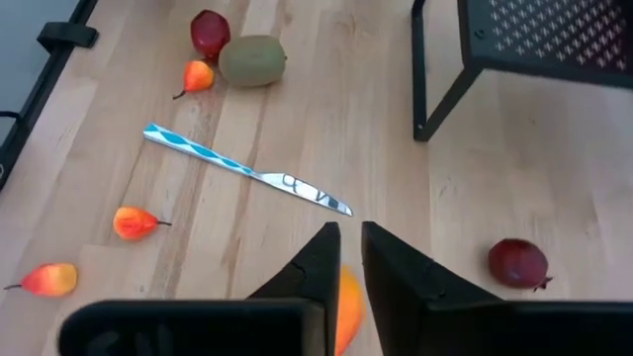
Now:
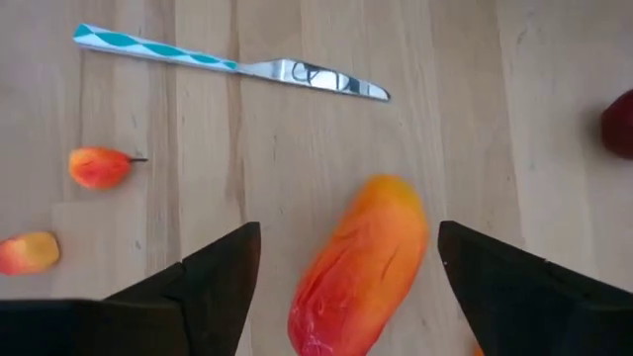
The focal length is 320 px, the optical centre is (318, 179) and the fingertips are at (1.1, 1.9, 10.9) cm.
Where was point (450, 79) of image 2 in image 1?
[394, 209]
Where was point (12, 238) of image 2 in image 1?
[51, 264]
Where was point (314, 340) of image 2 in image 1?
out of view
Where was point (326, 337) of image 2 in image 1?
out of view
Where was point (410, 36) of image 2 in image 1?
[372, 176]
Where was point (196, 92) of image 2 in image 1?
[217, 183]
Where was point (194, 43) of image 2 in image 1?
[225, 151]
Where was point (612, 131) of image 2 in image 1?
[492, 262]
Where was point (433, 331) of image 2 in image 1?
out of view
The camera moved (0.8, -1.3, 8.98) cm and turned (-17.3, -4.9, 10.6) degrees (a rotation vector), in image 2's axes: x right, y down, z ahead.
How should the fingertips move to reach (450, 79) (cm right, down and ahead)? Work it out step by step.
Match in image 1: (394, 209)
Lens distortion: small
With the camera's turn undone = (394, 209) rotated by (17.3, 4.9, -10.6) degrees = (421, 93)
Disparity in x = 421 - 450 = -29 px
Pixels from centre = 421 - 318 = 103 px
Depth = (focal length * move right - pixels from centre * move ahead) / disparity = (320 * 0.8 - 103 * 8.98) / (-29) = (256 - 924.94) / (-29) = -668.94 / (-29) = 23.1 cm
Right of the camera = (x - centre x) * depth / focal length = (450 - 318) * 23.1 / 320 = 9.5 cm
Down from the camera = (y - centre y) * depth / focal length = (79 - 179) * 23.1 / 320 = -7.2 cm
From the fingertips = (right, down, depth) - fingertips = (9.5, -7.2, 23.1) - (1.1, 1.9, 10.9) = (8.4, -9.1, 12.2) cm
Between the fingers? no
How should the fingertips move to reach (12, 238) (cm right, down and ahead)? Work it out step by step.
Match in image 1: (51, 264)
Lens distortion: small
With the camera's turn undone = (51, 264) rotated by (17.3, 4.9, -10.6) degrees = (115, 204)
Disparity in x = 115 - 12 = 103 px
Pixels from centre = 115 - 318 = -203 px
Depth = (focal length * move right - pixels from centre * move ahead) / disparity = (320 * 0.8 - (-203) * 8.98) / 103 = (256 - (-1822.94)) / 103 = 2078.94 / 103 = 20.2 cm
Right of the camera ≈ -19.6 cm
Down from the camera ≈ 3.8 cm
From the fingertips = (right, down, depth) - fingertips = (-19.6, 3.8, 20.2) - (1.1, 1.9, 10.9) = (-20.7, 1.9, 9.3) cm
Between the fingers? no
